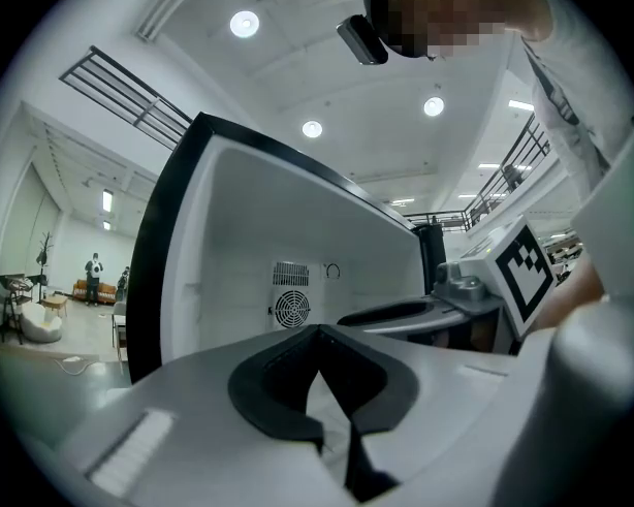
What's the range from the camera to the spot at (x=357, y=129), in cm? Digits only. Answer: 410.8
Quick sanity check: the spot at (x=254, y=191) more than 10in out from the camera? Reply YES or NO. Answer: NO.
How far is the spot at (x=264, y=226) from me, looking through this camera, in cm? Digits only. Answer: 22.8
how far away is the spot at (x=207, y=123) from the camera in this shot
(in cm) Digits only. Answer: 8.4
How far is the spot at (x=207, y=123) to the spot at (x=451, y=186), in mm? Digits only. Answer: 9098
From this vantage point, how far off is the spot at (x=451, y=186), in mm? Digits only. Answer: 5643
